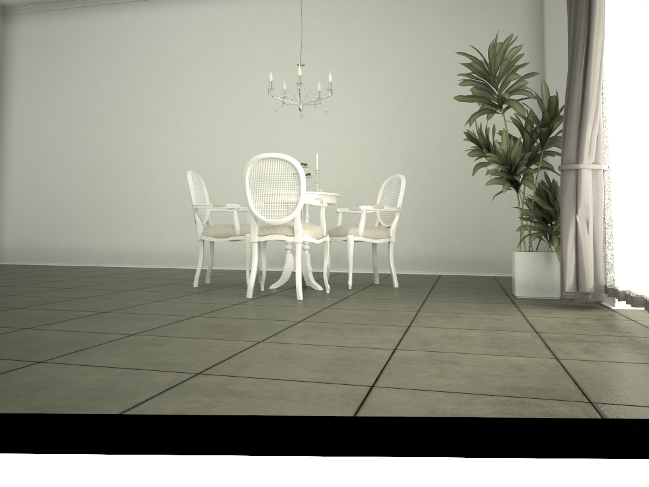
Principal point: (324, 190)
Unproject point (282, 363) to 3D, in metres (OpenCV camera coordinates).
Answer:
(-0.15, 0.62, 2.02)

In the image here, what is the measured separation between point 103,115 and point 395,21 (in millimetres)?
4434

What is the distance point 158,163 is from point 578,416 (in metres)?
7.26

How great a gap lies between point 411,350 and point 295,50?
596cm

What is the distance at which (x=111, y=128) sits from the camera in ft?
26.9

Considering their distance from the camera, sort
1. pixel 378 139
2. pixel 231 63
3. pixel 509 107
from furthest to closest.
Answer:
pixel 231 63, pixel 378 139, pixel 509 107

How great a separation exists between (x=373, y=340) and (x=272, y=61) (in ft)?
19.1

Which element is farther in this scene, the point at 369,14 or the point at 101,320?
the point at 369,14

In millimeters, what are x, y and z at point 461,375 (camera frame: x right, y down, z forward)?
(454, 615, 1861)

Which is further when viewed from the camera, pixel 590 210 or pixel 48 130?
pixel 48 130

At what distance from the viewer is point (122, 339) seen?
2.45m

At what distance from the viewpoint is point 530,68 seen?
6.85 metres

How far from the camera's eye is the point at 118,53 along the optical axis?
8281 mm

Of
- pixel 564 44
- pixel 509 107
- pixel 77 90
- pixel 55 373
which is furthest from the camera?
pixel 77 90

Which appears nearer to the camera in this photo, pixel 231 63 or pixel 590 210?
pixel 590 210

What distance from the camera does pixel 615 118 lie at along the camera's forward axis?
3397 millimetres

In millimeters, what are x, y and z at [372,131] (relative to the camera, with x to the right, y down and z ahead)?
(621, -766, 7265)

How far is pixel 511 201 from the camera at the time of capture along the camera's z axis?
6.78 metres

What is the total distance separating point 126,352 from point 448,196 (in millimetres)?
5336

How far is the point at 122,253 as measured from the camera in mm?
8000

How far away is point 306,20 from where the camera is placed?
761 centimetres

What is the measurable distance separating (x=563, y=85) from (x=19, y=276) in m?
5.98

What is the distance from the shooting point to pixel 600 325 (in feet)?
9.72
